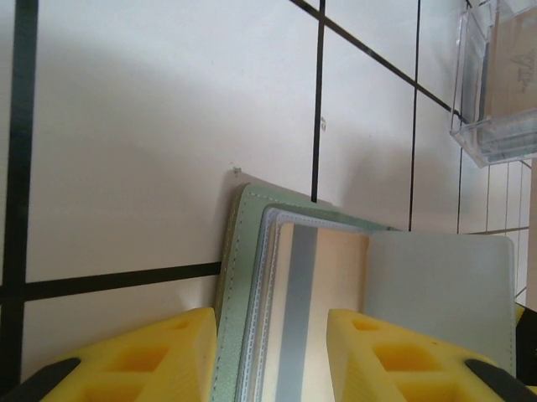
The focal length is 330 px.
- Lateral offset, tool tip to the gold-brown credit card at pixel column 298, row 318?
- Approximately 10 mm to the right.
- Does the direction the gripper faces take it within 40 mm of the pale grey card at pixel column 440, row 293?
- nope
- Tell me whether the jaws would still fall short of the gold-brown credit card at pixel column 298, row 318 once pushed 10 mm along their axis.
- yep
- Approach-axis distance from fingertips to the pale grey card at pixel column 440, row 293, please.
- 29 mm forward.
